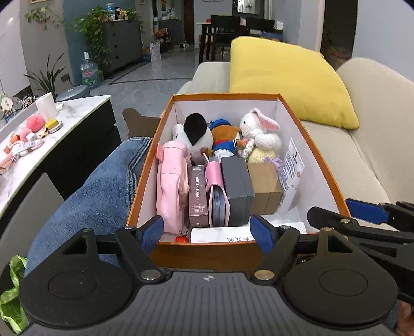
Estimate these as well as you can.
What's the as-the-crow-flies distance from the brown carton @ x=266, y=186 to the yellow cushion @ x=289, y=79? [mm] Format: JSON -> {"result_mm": 413}
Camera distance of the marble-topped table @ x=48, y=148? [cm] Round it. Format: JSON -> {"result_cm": 47}
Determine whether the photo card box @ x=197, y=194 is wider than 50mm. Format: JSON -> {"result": false}
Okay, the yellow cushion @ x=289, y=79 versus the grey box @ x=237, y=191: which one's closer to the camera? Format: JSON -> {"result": "grey box"}
